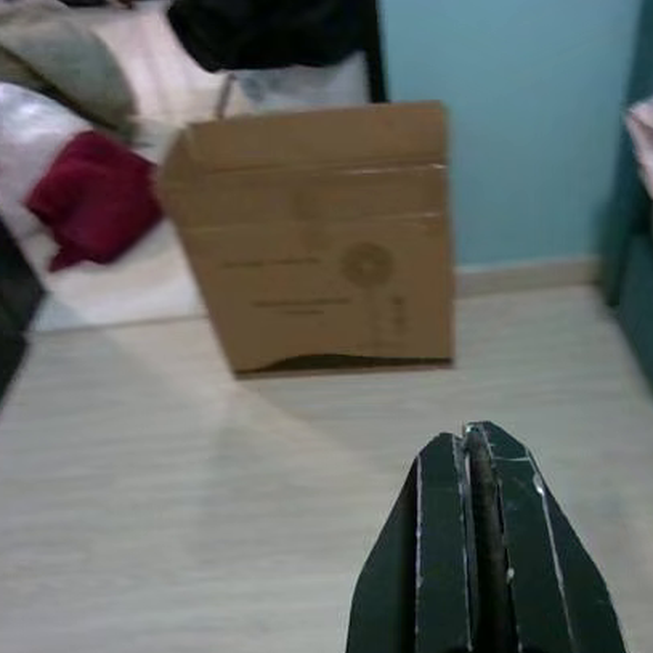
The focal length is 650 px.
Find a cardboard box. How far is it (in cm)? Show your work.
Pixel: (312, 214)
Opposite edges: (184, 244), (450, 233)
Size in pixels = sqrt((450 - 184)^2 + (244 - 233)^2) = 266 px
Actual size ≈ 40.2 cm
Distance from the camera = focal length * actual size / size in pixels = 650 * 40.2 / 266 = 98.2 cm
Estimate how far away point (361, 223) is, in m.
0.957
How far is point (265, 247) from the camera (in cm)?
98.7
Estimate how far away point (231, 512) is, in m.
1.002
